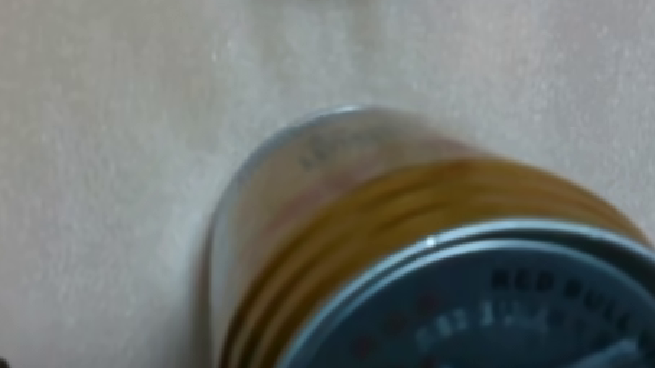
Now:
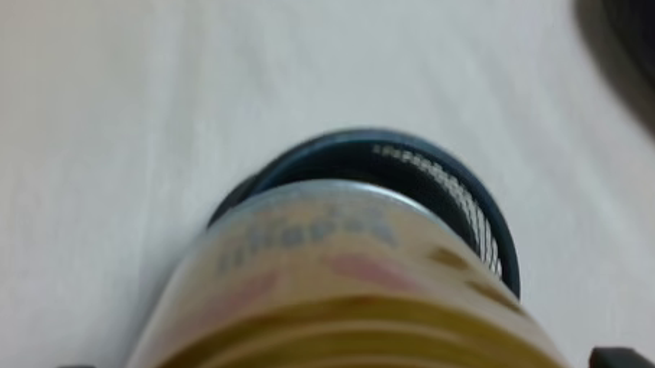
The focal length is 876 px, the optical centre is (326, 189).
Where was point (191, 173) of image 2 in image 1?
out of view
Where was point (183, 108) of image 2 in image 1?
out of view
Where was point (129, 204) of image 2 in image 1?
out of view
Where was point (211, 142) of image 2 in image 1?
out of view
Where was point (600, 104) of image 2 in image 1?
out of view
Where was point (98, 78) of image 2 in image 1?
out of view
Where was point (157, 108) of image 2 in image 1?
out of view
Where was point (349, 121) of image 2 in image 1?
out of view
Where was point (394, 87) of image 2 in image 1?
out of view
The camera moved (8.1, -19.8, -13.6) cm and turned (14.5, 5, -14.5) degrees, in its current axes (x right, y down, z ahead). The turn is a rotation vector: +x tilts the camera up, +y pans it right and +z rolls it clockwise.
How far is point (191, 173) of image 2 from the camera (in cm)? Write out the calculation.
In image 1: out of view, so can't triangulate
Estimated depth: about 32.6 cm
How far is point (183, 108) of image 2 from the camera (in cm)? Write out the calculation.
In image 1: out of view, so can't triangulate
Estimated depth: about 32.6 cm
